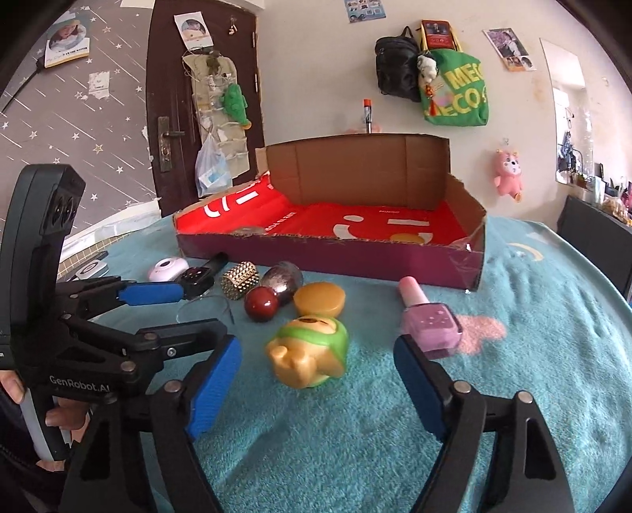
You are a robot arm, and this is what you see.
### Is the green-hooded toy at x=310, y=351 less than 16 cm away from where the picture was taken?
Yep

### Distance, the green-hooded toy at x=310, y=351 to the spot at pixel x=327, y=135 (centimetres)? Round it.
136 cm

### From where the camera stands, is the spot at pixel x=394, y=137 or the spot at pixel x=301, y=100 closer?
The spot at pixel x=394, y=137

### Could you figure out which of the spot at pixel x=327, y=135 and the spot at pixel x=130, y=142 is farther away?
The spot at pixel x=327, y=135

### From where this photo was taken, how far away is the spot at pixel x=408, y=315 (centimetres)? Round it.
14 cm

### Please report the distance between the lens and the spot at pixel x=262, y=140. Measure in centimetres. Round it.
135 cm

